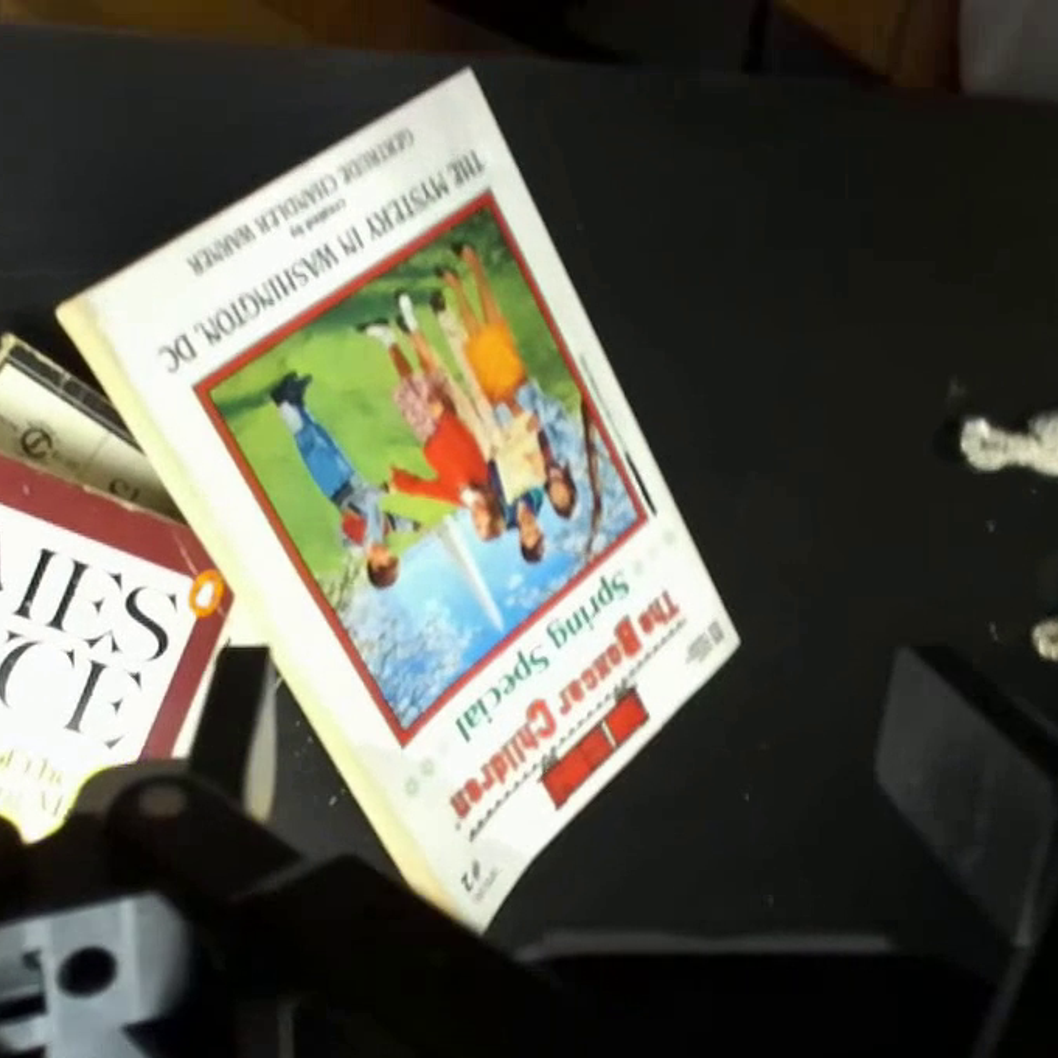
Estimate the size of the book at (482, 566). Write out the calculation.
True size ≈ 19.4 cm
Edge pixels: (260, 188), (608, 780)
Size in pixels = sqrt((608 - 260)^2 + (780 - 188)^2) = 687 px
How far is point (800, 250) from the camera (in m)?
0.357
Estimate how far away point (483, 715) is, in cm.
31.2
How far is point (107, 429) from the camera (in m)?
0.283
